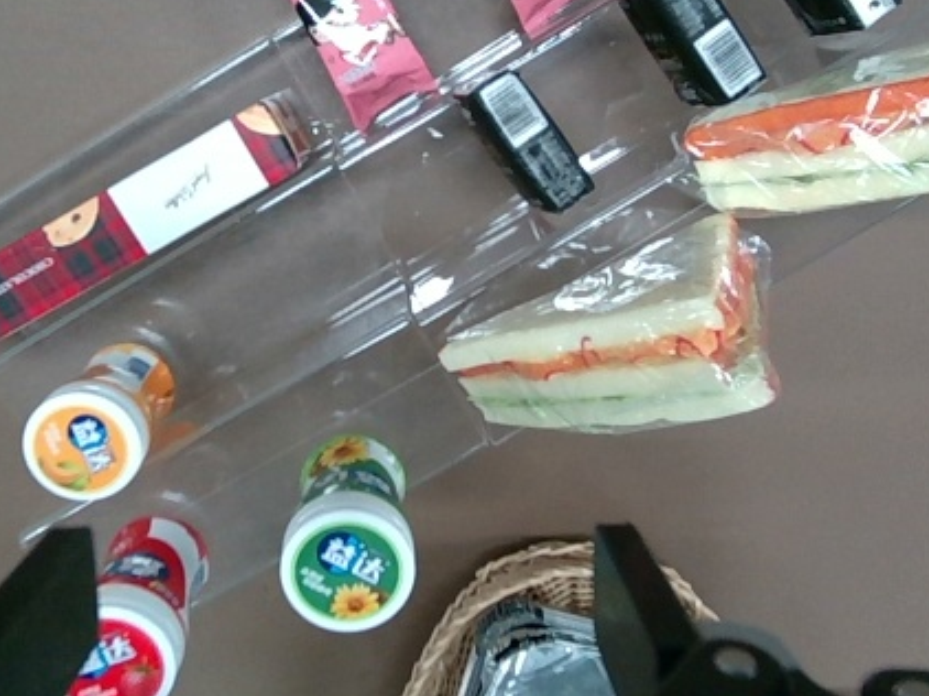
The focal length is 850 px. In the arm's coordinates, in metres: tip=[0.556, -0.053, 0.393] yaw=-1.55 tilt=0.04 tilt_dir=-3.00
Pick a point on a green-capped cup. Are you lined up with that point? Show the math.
Green-capped cup: pixel (348, 549)
Going straight down, the gripper lands at: (390, 224)
Offset right in the image ≈ -0.015 m
Offset up in the image ≈ -0.099 m
Image right, in the arm's axes = (cos(yaw), sin(yaw)) = (cos(-1.55), sin(-1.55)) = (0.021, -1.000)
Image up, in the arm's axes = (-sin(yaw), cos(yaw)) = (1.000, 0.021)
Move = offset right × image right + offset up × image up = -0.015 × (0.021, -1.000) + (-0.099) × (1.000, 0.021) = (-0.099, 0.013) m
Target = tip + move = (0.556, -0.053) + (-0.099, 0.013) = (0.457, -0.040) m
Distance to move = √((-0.099)² + 0.013²) = 0.100 m
Lined up (within 0.02 m)? 0.100 ≥ 0.02, so no
